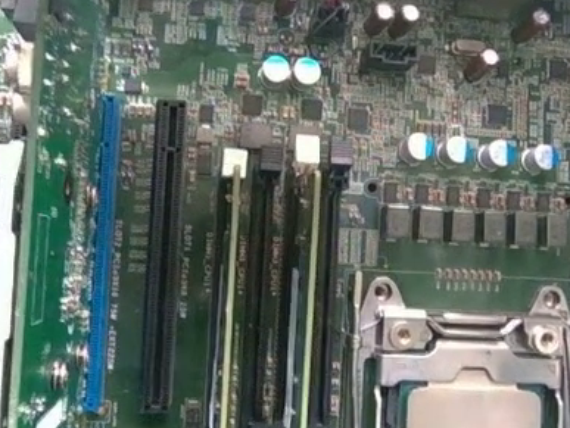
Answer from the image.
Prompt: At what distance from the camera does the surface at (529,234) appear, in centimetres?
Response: Roughly 18.5 cm.

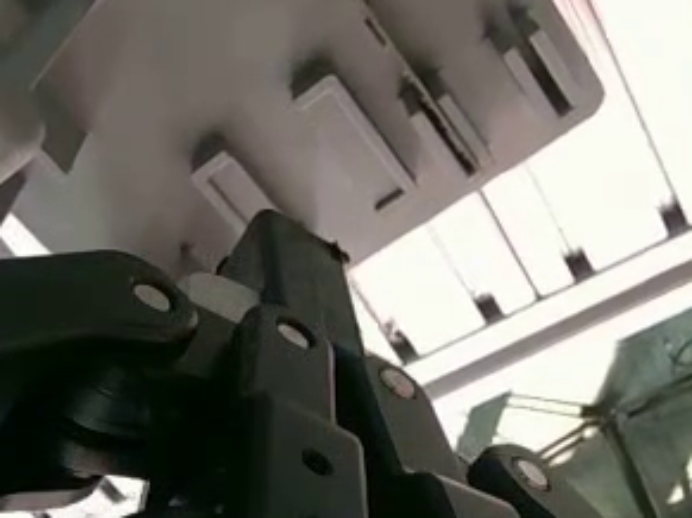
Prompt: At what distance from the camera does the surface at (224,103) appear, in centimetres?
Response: Roughly 34.7 cm.

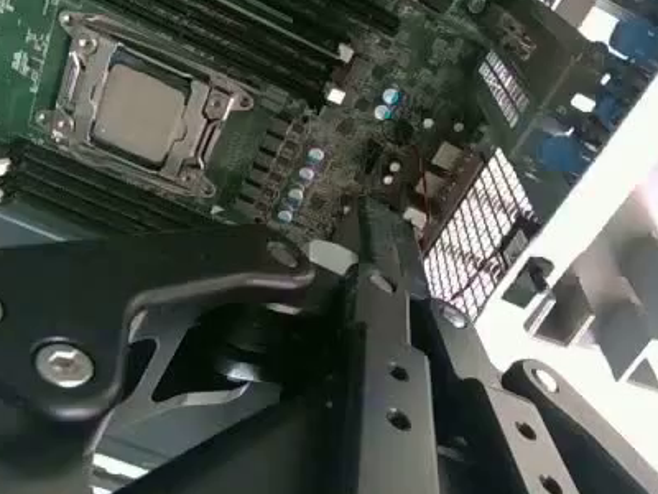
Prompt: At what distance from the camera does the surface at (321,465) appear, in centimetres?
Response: Roughly 8.1 cm.

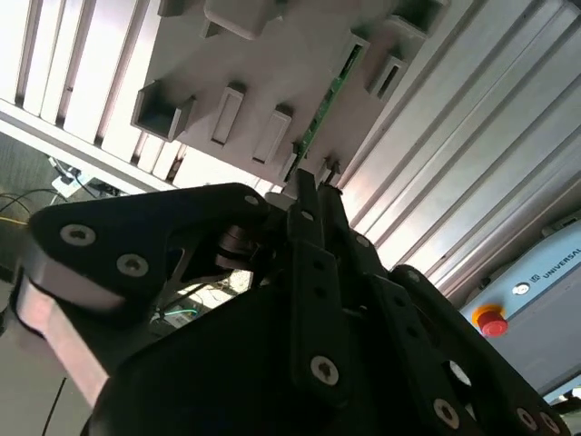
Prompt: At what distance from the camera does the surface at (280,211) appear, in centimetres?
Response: Roughly 12.5 cm.

